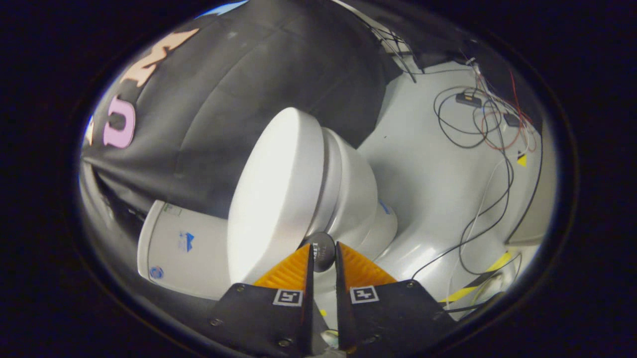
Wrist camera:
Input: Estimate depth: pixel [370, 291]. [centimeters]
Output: 6.4 cm
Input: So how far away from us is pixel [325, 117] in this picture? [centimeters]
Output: 63.8 cm
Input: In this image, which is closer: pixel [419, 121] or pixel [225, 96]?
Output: pixel [225, 96]
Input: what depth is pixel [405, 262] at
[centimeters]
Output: 38.9 cm
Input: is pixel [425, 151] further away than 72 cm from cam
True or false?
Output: false
